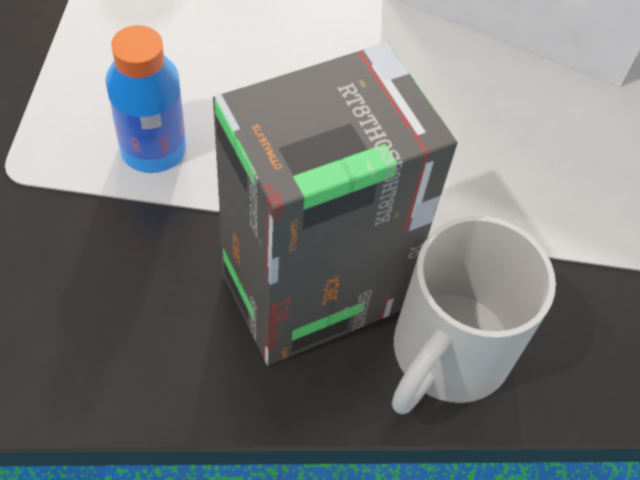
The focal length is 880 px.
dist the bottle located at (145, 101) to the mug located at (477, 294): 23 cm
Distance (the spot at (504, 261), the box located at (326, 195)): 16 cm
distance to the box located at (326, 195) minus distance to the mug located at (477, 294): -15 cm
